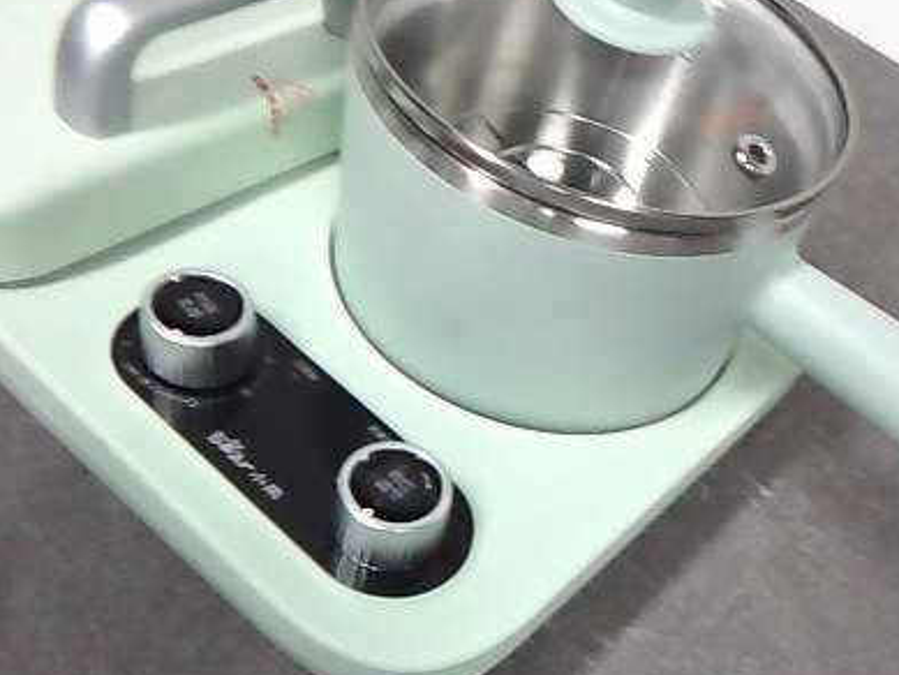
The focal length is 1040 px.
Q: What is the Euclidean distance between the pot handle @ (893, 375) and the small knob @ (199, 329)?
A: 20.5 cm.
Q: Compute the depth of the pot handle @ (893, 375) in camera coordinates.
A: 30.9 cm.
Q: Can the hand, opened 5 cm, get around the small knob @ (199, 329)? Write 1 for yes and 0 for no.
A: 1
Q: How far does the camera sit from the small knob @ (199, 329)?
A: 30.8 cm.
